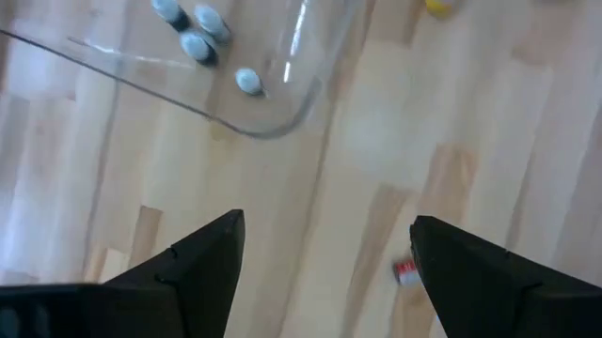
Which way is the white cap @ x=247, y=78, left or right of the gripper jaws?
Left
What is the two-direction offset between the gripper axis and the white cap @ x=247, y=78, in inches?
Left by 2.2 inches; up by 1.7 inches
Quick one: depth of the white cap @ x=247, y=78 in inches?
9.8 inches
